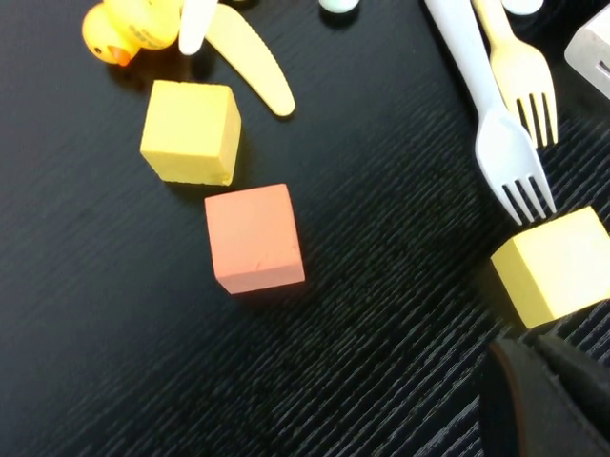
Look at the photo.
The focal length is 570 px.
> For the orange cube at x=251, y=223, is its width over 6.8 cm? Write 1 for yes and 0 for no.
0
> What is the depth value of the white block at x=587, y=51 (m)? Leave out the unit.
0.272
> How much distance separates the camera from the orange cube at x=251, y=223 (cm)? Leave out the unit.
23.5
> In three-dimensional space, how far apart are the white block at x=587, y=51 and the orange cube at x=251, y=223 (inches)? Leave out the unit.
7.0
